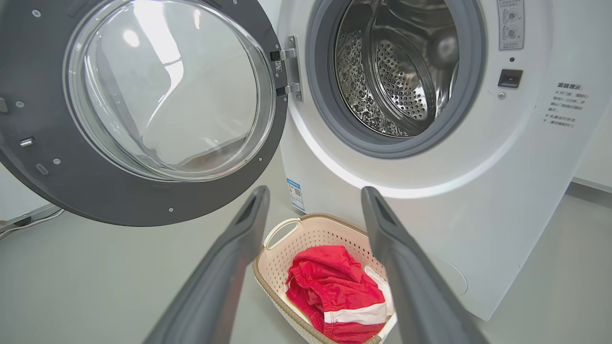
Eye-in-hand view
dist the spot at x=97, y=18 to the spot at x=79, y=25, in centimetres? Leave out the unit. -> 2.1
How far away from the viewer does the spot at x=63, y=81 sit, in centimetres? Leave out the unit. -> 22.7
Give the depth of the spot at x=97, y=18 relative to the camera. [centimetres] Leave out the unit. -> 23.7
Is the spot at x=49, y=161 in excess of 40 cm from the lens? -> No.
